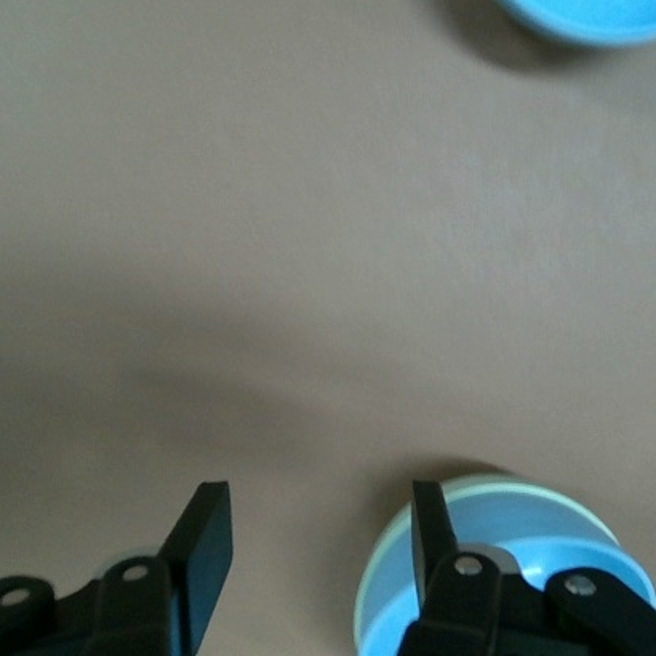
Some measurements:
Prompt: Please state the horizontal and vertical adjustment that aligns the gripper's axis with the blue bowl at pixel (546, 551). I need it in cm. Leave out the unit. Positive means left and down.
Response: [-8.5, 5.4]

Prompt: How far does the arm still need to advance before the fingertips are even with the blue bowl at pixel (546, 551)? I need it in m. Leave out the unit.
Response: 0.079

